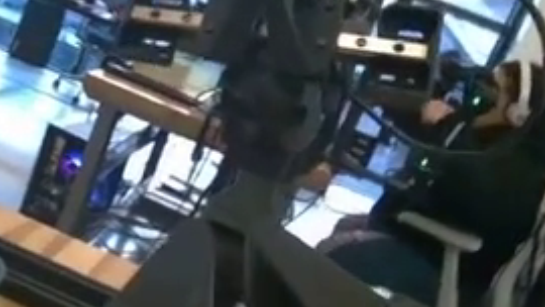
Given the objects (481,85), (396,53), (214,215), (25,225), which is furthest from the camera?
(481,85)

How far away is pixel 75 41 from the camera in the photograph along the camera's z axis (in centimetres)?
420.1

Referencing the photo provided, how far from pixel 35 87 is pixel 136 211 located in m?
1.975

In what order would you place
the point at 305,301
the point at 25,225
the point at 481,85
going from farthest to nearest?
the point at 481,85 > the point at 25,225 > the point at 305,301

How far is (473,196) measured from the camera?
7.246 ft

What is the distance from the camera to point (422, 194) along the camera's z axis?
224.8 centimetres

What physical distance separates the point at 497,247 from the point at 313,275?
2.293 metres

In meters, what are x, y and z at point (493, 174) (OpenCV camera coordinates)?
(0.687, 0.065, 2.194)

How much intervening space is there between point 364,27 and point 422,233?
6.473 ft

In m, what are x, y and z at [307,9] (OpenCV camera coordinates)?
(0.018, -0.077, 0.355)

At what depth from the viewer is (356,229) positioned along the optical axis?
2483 millimetres

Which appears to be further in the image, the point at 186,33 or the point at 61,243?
the point at 61,243

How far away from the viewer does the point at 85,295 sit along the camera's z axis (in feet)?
2.104

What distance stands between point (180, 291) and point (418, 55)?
0.322 meters

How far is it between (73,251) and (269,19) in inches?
20.00

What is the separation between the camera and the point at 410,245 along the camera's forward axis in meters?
2.274

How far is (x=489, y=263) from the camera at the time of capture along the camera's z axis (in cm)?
227.4

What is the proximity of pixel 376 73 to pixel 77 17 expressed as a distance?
411.4cm

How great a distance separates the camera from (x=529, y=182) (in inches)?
86.63

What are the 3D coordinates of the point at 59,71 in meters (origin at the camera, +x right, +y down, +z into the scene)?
(-1.428, -0.548, 4.220)

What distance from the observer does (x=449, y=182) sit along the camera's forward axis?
221.8cm

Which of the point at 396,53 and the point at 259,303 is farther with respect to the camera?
the point at 396,53
